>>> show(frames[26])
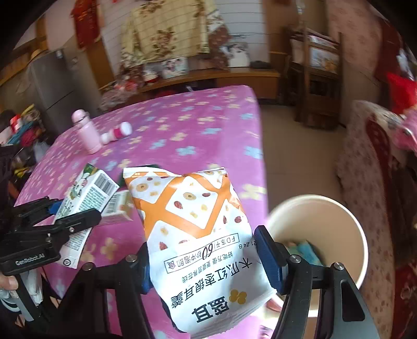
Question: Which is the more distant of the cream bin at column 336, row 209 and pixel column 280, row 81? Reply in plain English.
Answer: pixel column 280, row 81

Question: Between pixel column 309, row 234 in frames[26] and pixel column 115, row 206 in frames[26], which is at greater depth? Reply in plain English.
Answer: Pixel column 309, row 234 in frames[26] is the more distant one.

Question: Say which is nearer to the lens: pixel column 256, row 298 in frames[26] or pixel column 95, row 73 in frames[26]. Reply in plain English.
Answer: Pixel column 256, row 298 in frames[26] is closer to the camera.

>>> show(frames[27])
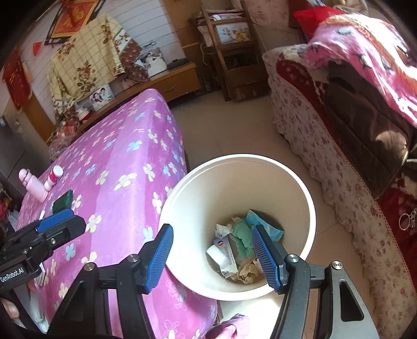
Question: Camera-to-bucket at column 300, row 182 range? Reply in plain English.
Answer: 24.0 centimeters from the camera.

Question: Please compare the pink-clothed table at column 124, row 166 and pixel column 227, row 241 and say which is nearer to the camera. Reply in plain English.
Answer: Closer: the pink-clothed table at column 124, row 166

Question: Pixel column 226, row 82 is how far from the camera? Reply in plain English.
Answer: About 107.0 centimeters from the camera.

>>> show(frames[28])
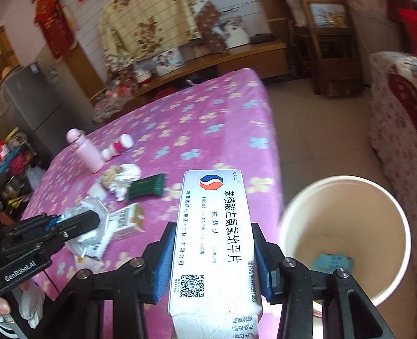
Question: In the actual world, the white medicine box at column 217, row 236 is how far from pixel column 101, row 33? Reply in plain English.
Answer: I get 190.0 centimeters.

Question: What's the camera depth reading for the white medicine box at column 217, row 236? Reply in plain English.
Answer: It's 10.0 centimeters away.

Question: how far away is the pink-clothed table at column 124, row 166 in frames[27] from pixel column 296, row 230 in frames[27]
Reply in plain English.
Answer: They're about 34.5 centimeters apart.

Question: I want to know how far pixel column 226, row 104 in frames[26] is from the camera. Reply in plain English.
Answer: I'd estimate 49.5 centimeters.

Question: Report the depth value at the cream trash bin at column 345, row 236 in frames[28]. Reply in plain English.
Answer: The depth is 36.9 centimeters.

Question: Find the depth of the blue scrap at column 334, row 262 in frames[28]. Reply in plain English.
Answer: Around 35.8 centimeters.

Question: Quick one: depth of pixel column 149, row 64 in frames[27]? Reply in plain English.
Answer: I'd estimate 116.1 centimeters.

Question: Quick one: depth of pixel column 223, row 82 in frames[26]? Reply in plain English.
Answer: That's 116.4 centimeters.

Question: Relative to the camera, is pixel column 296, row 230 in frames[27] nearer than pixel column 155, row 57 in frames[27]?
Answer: Yes.

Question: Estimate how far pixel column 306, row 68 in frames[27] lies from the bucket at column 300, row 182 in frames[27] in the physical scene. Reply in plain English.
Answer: 38.1 centimeters or so.

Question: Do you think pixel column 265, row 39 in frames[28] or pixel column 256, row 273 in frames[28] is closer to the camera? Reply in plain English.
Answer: The closer one is pixel column 256, row 273 in frames[28].

